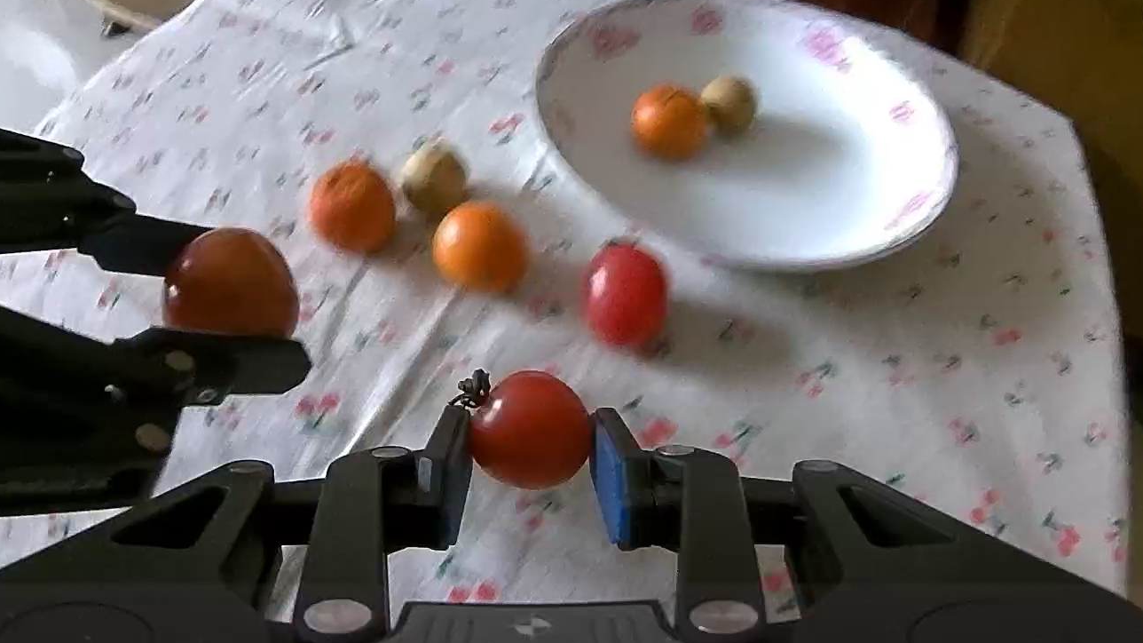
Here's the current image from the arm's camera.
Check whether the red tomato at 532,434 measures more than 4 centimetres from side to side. No
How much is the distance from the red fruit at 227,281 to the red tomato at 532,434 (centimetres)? 9.7 centimetres
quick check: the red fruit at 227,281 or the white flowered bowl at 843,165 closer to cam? The red fruit
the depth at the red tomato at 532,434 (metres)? 0.132 metres
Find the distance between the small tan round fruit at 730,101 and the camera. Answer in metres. 0.267 metres
